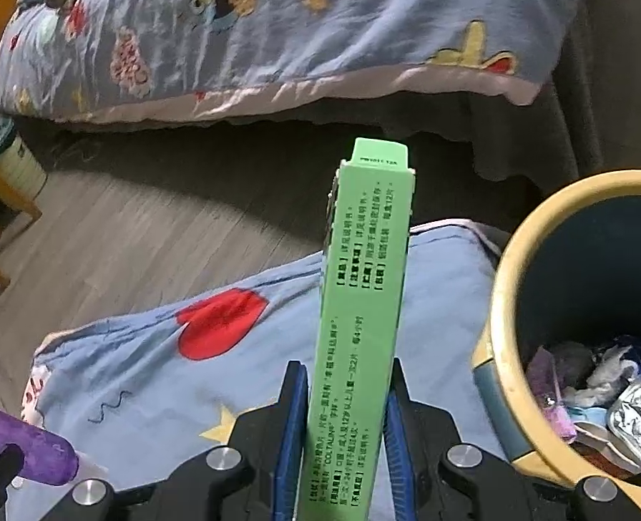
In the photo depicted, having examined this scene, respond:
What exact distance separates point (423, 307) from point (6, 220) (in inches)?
68.32

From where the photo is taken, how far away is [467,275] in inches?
12.78

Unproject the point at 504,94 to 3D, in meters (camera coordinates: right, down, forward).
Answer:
(0.138, -0.127, 0.297)

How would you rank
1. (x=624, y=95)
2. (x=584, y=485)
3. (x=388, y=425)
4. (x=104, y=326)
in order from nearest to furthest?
(x=584, y=485) → (x=388, y=425) → (x=104, y=326) → (x=624, y=95)

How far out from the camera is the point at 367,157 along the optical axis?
10.6cm

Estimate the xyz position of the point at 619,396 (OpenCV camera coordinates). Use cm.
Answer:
(29.7, 13.6, 35.1)

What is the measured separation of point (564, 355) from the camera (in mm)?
418

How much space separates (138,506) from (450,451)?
0.06 metres

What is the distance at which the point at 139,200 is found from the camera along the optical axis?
1.03m

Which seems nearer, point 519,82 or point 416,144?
point 519,82

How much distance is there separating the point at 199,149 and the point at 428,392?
924 mm

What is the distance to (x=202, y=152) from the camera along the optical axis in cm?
103.1

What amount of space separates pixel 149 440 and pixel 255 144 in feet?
2.44

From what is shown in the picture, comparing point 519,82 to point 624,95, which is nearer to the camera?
point 519,82

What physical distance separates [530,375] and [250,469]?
14.95 inches

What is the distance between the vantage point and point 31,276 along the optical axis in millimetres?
1067

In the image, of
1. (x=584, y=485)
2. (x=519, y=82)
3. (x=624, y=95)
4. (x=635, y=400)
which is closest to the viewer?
(x=584, y=485)

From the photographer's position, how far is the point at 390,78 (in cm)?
38.5

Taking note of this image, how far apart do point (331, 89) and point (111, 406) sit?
1.339ft

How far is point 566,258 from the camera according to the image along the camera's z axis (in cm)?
32.6

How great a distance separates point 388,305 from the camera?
0.10 metres

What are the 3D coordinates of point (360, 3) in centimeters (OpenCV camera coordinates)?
(3.8, -26.5, 39.8)

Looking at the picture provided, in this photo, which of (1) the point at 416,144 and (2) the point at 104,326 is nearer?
(2) the point at 104,326
